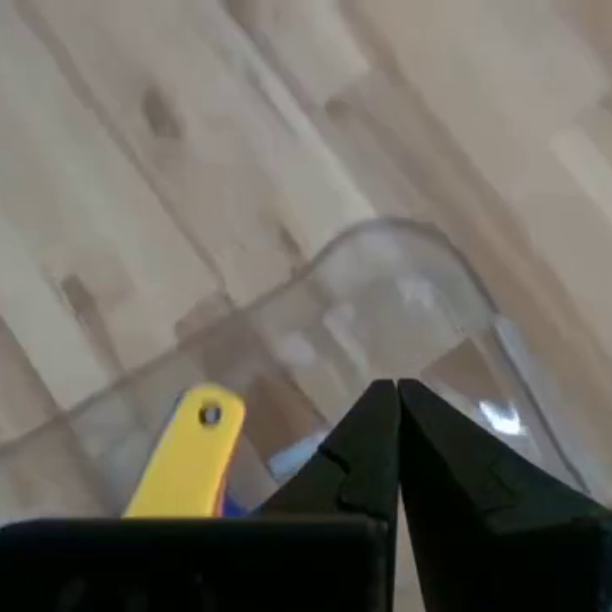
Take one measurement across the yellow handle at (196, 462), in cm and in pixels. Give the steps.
Physical size: about 3.2 cm
Edges: (159, 444), (223, 475)
Size in pixels = sqrt((223 - 159)^2 + (475 - 444)^2) = 71 px
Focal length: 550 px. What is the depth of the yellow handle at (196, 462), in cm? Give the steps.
Distance = focal length * physical size / size in pixels = 550 * 3.2 / 71 = 24.8 cm
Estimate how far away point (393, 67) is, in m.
0.29
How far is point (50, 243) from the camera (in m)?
0.33
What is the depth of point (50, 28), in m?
0.33
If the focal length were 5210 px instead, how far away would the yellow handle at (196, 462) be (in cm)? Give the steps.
Distance = focal length * physical size / size in pixels = 5210 * 3.2 / 71 = 234.8 cm
